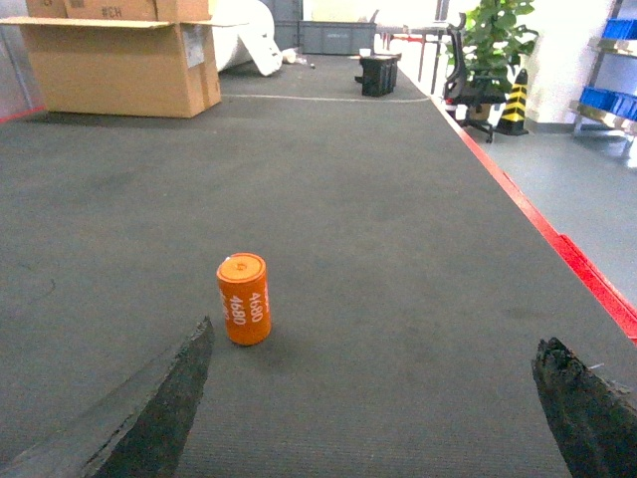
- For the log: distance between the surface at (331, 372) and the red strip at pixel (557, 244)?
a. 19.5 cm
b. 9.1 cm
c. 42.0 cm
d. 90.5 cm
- c
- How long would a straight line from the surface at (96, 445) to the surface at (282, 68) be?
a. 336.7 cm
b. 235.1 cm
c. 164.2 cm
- b
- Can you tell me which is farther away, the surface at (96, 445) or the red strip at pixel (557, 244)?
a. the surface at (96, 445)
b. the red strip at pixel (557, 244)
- b
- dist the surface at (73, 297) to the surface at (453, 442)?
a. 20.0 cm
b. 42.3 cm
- b
